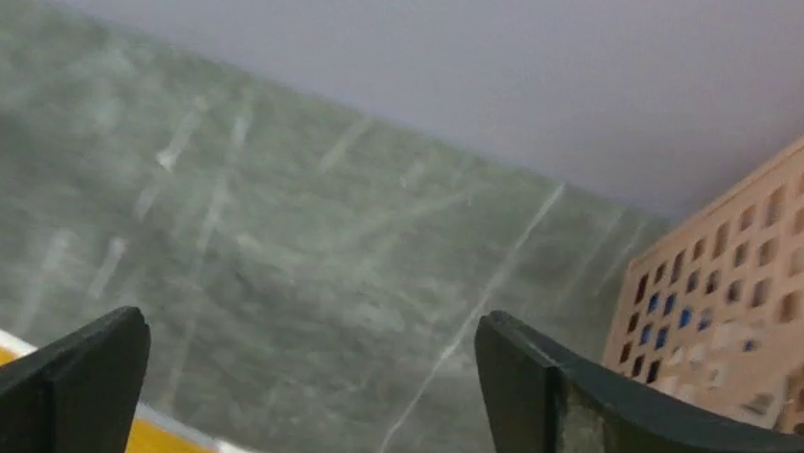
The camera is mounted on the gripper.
Operator: From the fingertips, how far forward (along the gripper axis) is the basket at pixel <767, 327>?
[a] 11 mm
[b] 19 mm
[c] 32 mm
[d] 54 mm
Robot: [d]
Operator: Do we move right or left to line up with the basket at pixel <767, 327>?
[a] right
[b] left
Robot: [a]
